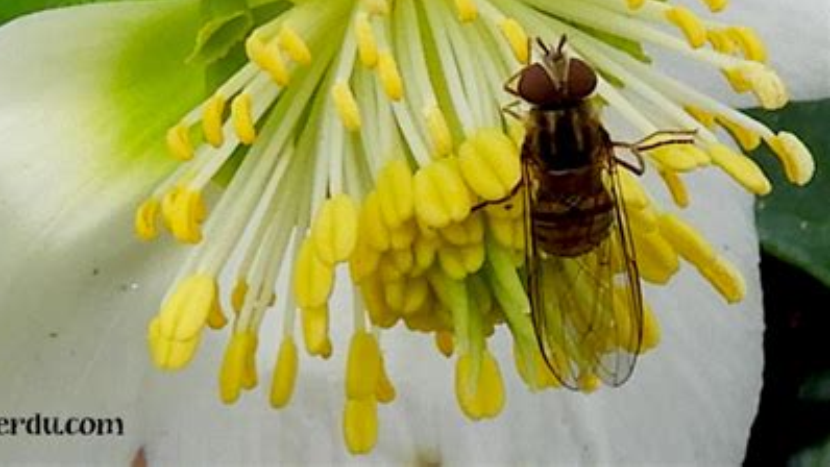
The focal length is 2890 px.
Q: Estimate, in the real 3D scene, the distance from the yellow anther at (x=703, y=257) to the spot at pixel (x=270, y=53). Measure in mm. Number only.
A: 16
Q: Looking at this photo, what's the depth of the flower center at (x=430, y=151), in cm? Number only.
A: 9.5
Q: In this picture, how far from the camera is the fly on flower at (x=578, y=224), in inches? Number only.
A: 3.7
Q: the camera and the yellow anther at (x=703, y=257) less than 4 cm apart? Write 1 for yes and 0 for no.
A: 0
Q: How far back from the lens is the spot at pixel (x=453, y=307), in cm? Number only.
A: 9.4
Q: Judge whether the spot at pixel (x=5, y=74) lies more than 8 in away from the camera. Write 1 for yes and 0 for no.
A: 0
